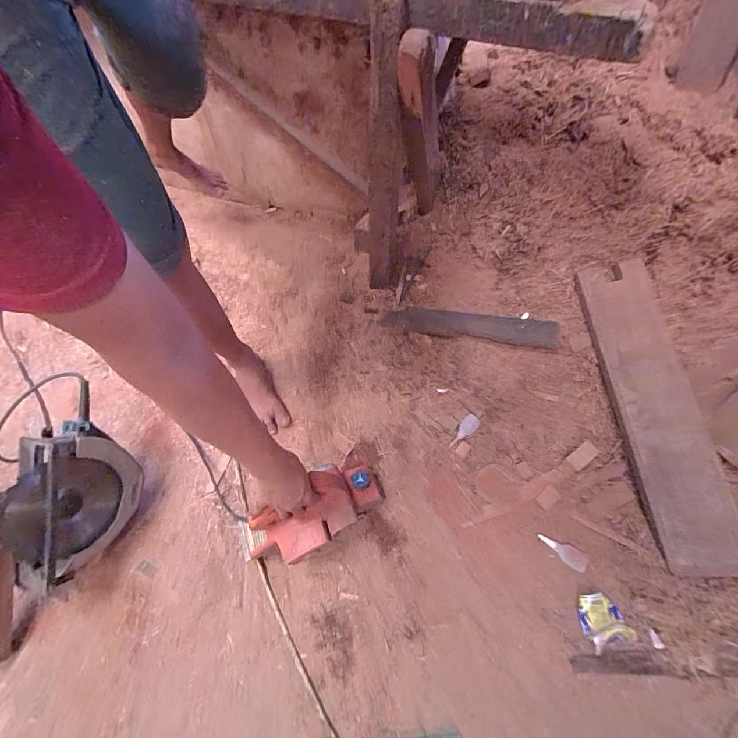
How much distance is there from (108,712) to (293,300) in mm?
970

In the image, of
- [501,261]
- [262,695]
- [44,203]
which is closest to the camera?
[44,203]

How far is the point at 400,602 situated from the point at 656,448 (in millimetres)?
621

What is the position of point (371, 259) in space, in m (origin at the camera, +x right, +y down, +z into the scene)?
(0.008, -0.329, 1.045)

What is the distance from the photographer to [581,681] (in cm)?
62.8

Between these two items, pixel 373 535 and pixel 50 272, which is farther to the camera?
pixel 373 535

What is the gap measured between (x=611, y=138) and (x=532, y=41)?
39.0 centimetres

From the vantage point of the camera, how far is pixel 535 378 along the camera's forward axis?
91.9cm

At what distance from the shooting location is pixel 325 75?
965mm

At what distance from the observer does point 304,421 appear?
0.87 meters

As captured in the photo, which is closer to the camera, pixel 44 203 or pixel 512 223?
pixel 44 203

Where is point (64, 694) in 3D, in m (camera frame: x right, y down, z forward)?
(-0.521, 0.556, 0.595)

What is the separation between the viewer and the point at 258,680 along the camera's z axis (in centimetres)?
60.2

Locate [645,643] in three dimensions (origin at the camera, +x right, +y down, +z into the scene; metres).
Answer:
(0.511, 0.507, 0.643)

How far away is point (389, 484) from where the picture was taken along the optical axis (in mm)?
792

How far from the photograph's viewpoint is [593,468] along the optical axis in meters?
0.82

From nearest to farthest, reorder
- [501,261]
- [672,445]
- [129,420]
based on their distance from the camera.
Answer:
[672,445] → [129,420] → [501,261]

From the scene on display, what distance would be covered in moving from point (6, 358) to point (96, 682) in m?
0.86

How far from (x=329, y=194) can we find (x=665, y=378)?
1180mm

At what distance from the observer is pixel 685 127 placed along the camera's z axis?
30.94 inches

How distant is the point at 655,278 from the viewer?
857mm

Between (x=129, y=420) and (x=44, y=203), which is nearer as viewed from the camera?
(x=44, y=203)

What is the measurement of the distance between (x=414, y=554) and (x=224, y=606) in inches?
14.77
